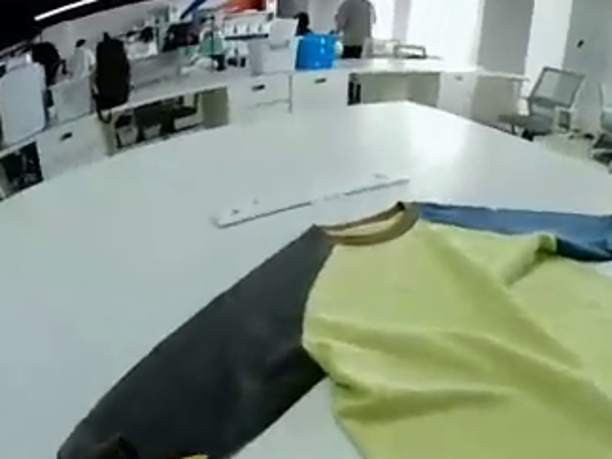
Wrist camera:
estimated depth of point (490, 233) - 17.0 inches
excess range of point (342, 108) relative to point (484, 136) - 12.3 inches
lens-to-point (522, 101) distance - 132.5 inches
